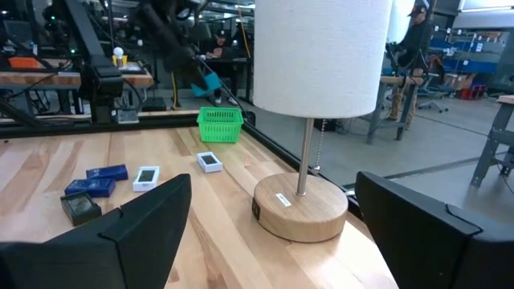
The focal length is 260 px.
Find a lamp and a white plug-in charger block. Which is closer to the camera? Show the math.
Lamp: pixel (320, 43), depth ≈ 25.4 cm
White plug-in charger block: pixel (210, 163), depth ≈ 51.6 cm
Depths: 25.4 < 51.6
Answer: lamp
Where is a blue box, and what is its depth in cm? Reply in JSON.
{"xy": [99, 187], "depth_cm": 40.2}
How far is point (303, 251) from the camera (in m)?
0.328
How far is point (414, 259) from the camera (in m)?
0.075
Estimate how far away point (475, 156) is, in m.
3.143
